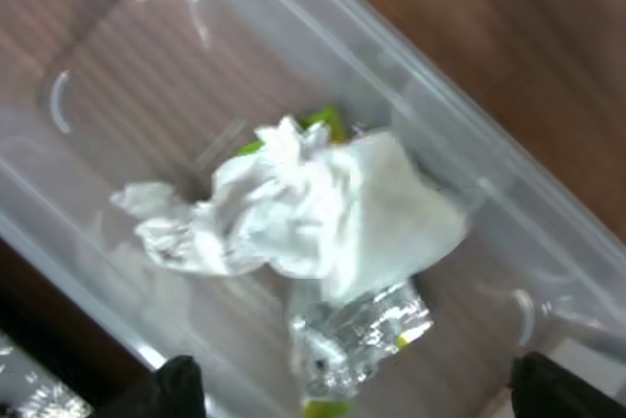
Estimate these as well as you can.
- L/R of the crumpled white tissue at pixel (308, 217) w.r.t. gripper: Left
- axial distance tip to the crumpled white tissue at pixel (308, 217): 0.117 metres
